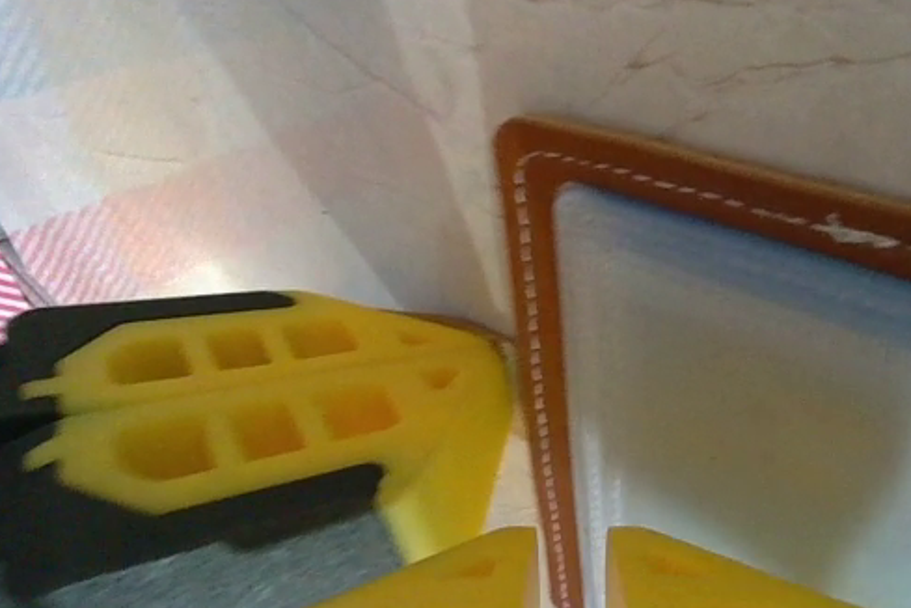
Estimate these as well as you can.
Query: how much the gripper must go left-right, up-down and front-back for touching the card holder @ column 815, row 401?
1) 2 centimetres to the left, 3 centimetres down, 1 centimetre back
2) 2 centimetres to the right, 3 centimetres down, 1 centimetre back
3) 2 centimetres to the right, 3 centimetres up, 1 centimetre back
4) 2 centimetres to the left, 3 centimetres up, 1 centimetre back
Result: 3
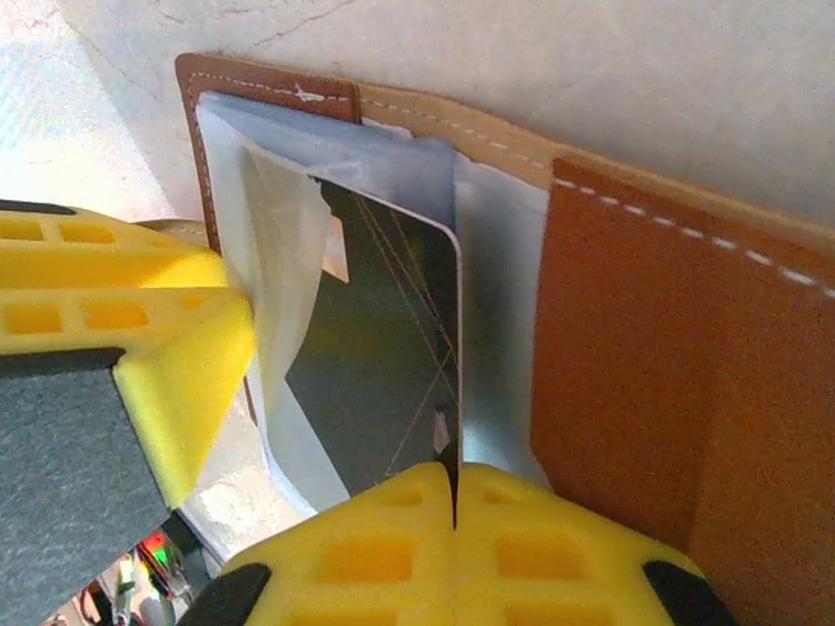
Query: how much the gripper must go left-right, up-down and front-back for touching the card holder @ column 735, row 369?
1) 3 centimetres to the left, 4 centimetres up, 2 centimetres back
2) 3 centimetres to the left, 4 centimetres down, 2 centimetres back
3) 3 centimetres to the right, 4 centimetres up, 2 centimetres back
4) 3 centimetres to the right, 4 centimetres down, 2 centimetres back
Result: 3
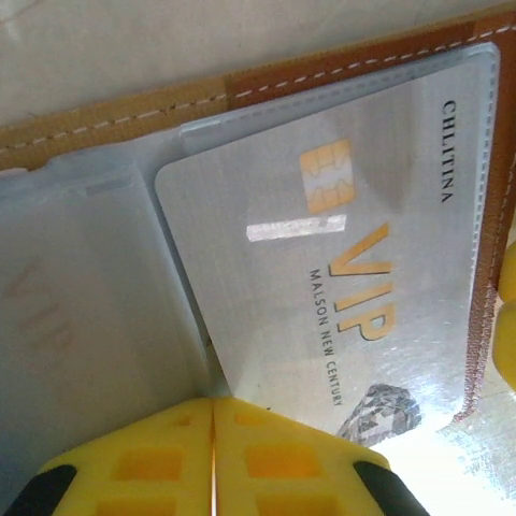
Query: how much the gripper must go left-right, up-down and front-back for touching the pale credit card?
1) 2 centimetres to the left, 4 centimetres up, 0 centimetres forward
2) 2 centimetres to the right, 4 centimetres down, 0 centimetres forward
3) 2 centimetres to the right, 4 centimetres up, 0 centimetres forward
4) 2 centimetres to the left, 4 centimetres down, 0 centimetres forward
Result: 3
